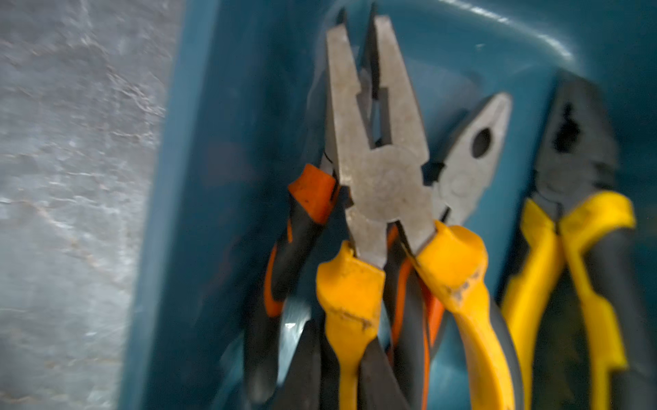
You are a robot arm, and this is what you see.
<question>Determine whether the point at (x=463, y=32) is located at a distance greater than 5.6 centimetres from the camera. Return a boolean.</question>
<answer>true</answer>
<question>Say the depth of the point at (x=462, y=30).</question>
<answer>10 centimetres</answer>
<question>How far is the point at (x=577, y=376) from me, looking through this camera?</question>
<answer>9 centimetres</answer>
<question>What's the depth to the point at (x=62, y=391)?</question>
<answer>11 centimetres</answer>
